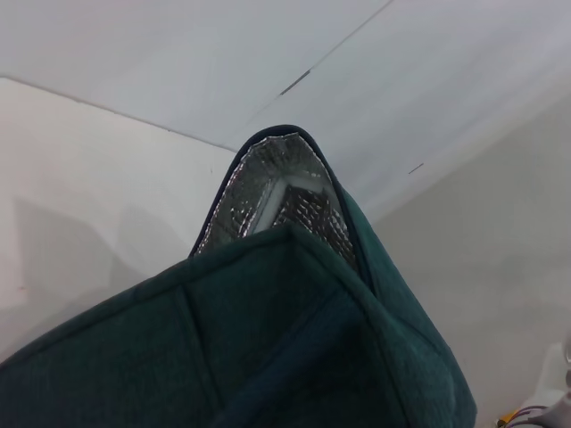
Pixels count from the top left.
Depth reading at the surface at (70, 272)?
1.2 ft.
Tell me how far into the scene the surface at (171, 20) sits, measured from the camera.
1.5 ft.
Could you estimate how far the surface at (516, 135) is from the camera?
4.7 ft.
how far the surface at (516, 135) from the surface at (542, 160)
0.3 ft.
